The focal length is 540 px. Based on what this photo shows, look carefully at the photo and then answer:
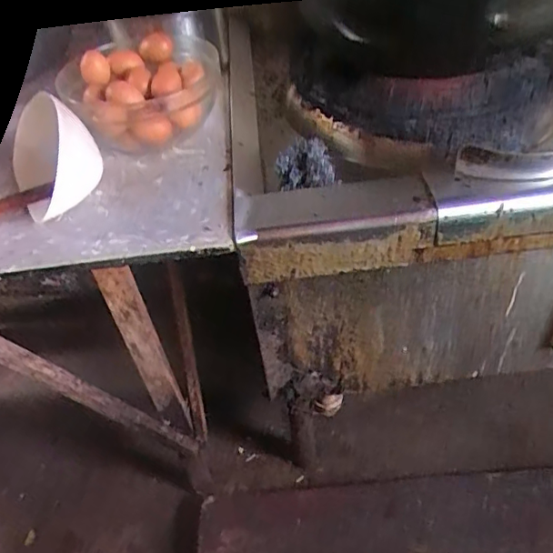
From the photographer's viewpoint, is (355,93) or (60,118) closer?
(60,118)

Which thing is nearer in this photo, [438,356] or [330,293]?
[330,293]

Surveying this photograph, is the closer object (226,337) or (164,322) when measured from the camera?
(164,322)

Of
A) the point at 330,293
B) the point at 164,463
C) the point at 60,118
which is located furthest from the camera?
the point at 164,463

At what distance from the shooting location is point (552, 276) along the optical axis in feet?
2.475

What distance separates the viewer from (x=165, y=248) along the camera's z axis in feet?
2.095

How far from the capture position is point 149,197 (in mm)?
719

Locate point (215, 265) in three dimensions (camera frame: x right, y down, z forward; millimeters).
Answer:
(-150, -28, 1326)

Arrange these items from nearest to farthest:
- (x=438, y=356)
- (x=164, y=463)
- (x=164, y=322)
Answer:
1. (x=438, y=356)
2. (x=164, y=322)
3. (x=164, y=463)

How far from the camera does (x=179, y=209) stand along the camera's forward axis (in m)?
0.693

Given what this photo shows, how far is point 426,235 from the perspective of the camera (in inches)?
25.61

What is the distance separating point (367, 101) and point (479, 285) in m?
0.301

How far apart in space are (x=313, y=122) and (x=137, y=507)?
0.897 meters

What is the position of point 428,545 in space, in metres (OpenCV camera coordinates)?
(0.292, 0.515, 1.041)

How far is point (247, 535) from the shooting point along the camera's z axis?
1071 millimetres

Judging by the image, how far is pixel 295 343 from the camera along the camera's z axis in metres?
0.825

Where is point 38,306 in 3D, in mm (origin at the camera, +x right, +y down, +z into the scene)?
(-672, 86, 1537)

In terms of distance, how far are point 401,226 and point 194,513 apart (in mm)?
828

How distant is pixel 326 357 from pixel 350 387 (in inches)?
3.59

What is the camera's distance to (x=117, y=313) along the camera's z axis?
801 mm

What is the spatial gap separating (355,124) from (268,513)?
800mm

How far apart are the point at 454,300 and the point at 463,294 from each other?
1.7 centimetres

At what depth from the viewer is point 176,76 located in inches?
31.65
